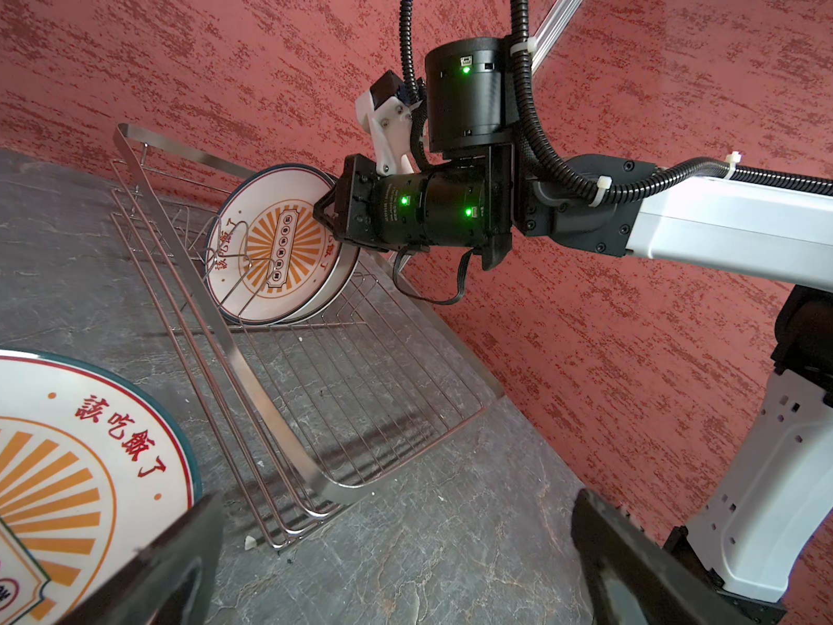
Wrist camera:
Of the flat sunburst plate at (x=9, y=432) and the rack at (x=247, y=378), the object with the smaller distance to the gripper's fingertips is the rack.
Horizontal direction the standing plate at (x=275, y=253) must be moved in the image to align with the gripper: right.
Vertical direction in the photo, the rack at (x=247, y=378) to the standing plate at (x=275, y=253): up.
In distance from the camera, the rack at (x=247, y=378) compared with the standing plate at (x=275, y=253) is closer.
